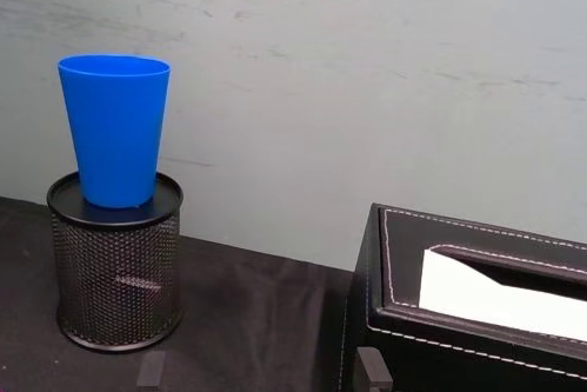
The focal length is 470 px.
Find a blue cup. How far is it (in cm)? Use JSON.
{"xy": [114, 93], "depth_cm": 24.2}
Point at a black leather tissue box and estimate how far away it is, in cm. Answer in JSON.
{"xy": [522, 391], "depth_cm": 21.1}
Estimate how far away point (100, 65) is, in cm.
28.4
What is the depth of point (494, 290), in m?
0.242
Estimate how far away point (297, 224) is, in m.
0.749
